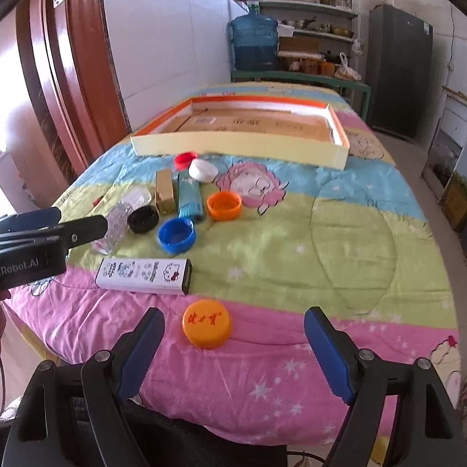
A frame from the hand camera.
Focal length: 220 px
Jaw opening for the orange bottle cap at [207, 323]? 29 mm
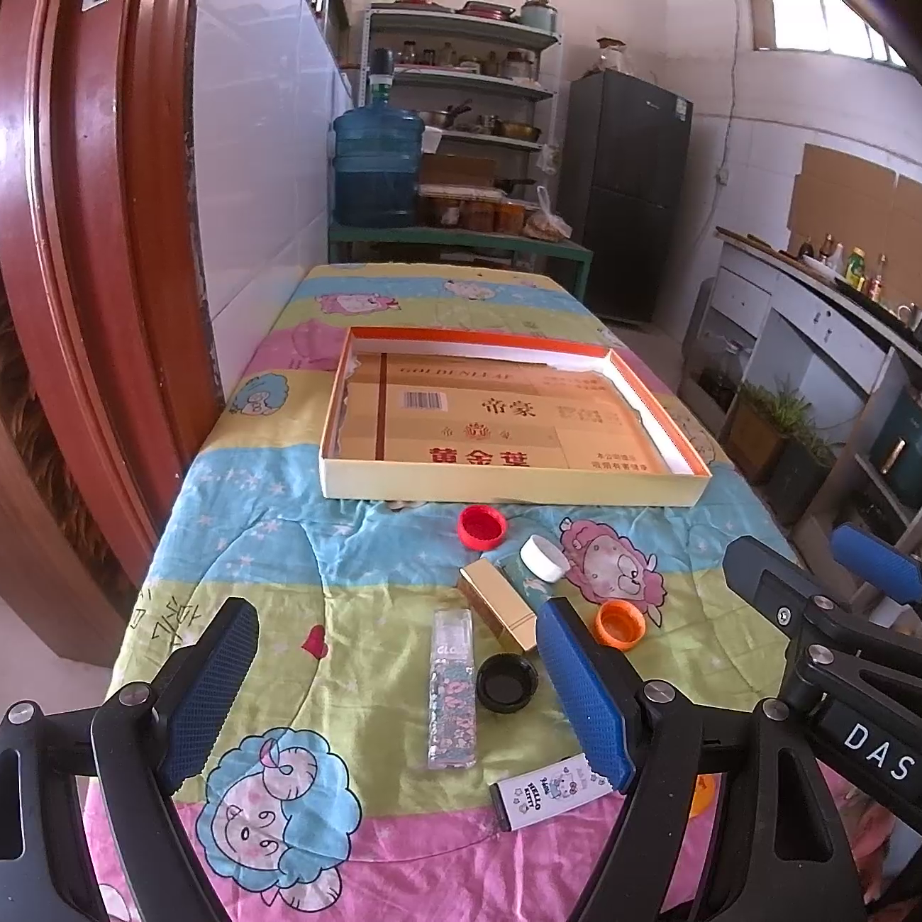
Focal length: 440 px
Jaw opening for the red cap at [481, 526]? 33 mm
